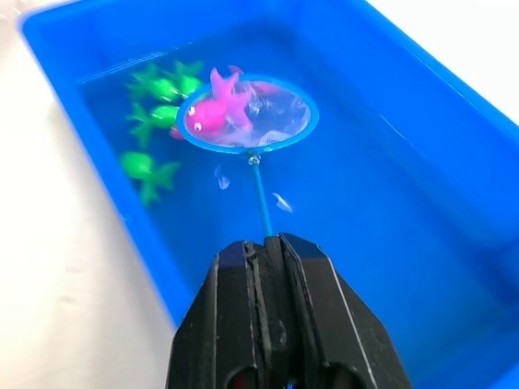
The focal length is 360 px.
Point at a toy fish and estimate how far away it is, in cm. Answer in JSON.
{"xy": [161, 88], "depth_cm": 25.6}
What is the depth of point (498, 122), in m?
0.191
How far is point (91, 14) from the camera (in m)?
0.240
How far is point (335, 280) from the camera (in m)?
0.068
